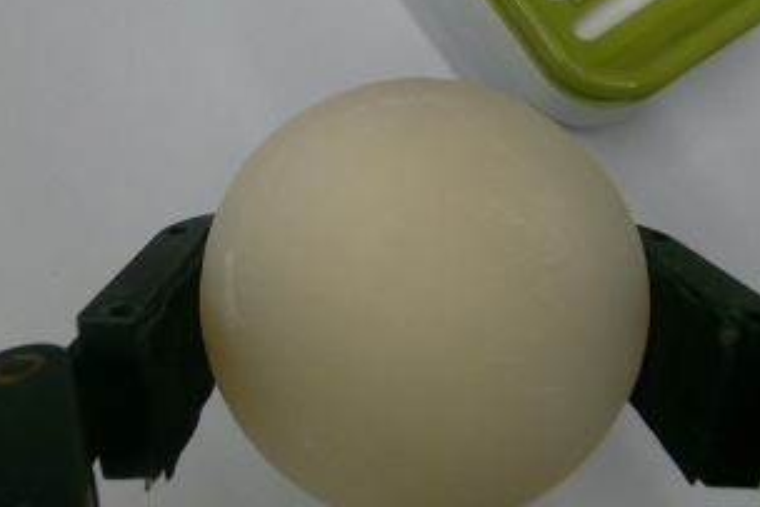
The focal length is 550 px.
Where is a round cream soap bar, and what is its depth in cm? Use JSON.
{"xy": [426, 288], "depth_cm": 6.9}
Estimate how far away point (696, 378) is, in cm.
7.1
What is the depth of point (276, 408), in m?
0.073
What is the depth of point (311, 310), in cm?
7.1
